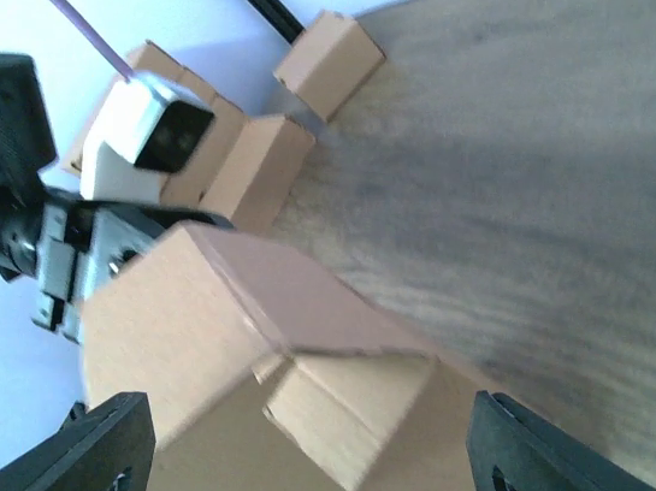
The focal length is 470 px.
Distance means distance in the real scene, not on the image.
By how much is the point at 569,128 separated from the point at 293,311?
1.060 ft

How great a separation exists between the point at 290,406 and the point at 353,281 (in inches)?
11.54

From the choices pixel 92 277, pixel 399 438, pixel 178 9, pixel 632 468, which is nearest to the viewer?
pixel 399 438

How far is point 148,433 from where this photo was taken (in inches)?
3.73

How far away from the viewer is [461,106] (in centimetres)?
46.0

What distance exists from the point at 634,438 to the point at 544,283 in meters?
0.10

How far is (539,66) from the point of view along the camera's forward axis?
41.8 centimetres

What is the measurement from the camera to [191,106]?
226mm

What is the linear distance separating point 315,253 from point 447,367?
1.181 feet

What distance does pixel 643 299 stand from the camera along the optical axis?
11.00 inches

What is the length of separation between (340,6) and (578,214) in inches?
22.29

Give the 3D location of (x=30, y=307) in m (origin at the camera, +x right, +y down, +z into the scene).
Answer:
(-0.438, 0.091, 0.663)

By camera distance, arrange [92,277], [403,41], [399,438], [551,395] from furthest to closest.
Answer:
[403,41], [551,395], [92,277], [399,438]

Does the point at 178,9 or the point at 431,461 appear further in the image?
the point at 178,9

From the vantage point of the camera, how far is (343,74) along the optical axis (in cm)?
58.1

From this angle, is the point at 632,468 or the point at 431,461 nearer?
the point at 431,461

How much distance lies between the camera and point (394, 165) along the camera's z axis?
0.48 meters

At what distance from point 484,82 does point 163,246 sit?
1.270 ft

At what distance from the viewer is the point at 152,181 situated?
258 millimetres

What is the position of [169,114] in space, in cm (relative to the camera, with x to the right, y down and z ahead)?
(-7.5, -6.1, 21.7)

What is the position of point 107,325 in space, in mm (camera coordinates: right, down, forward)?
(-71, 26, 147)

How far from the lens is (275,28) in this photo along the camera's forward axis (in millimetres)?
833
